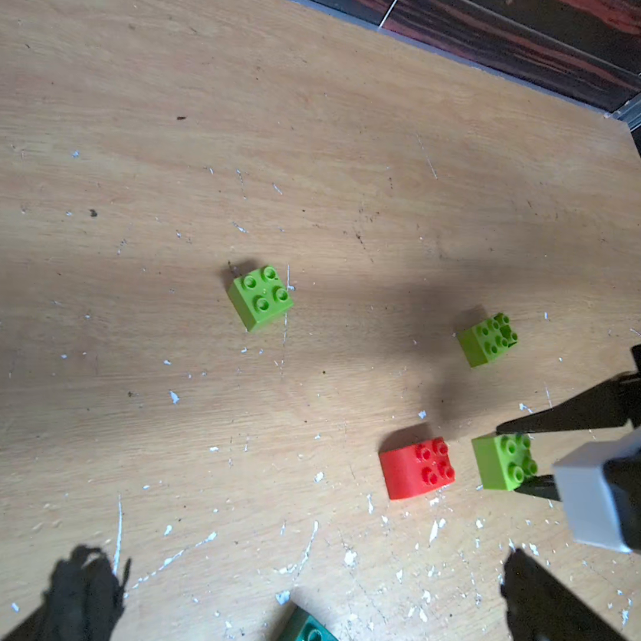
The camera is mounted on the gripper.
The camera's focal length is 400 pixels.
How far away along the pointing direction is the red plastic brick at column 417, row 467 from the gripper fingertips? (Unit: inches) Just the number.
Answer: 6.1
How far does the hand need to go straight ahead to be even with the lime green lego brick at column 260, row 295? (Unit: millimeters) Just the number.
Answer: 193
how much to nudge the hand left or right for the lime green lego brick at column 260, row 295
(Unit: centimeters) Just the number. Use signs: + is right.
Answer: -2.8
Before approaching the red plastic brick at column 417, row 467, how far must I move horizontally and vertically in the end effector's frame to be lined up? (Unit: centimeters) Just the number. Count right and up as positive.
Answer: [8.1, -10.9]
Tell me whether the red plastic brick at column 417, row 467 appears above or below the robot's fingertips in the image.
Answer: above
